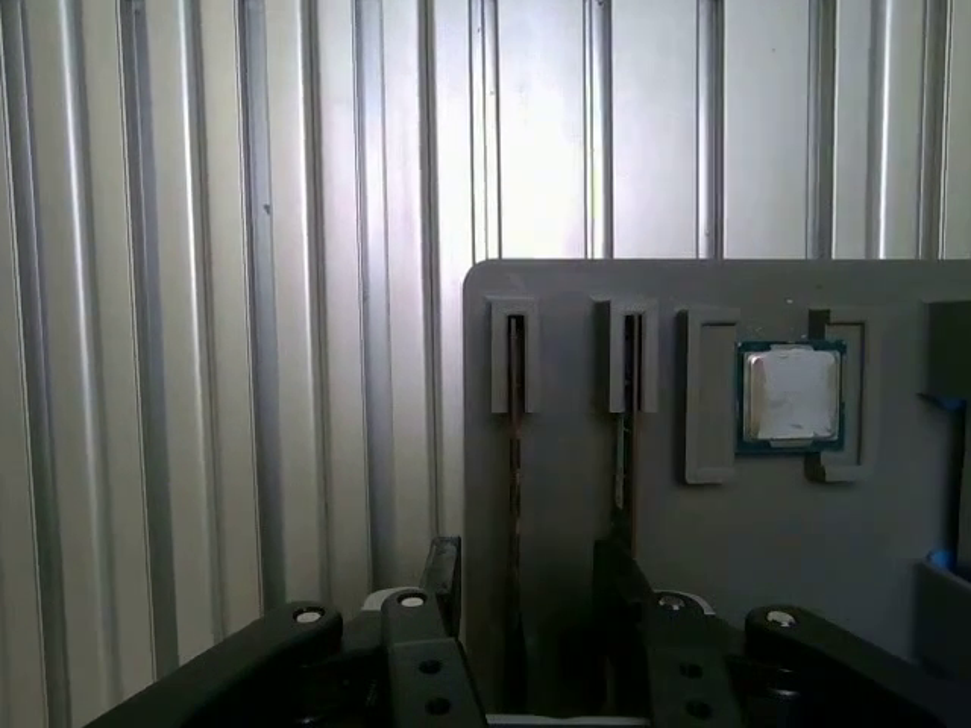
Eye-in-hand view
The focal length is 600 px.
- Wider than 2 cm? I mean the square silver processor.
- Yes
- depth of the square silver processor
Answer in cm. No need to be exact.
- Approximately 19 cm
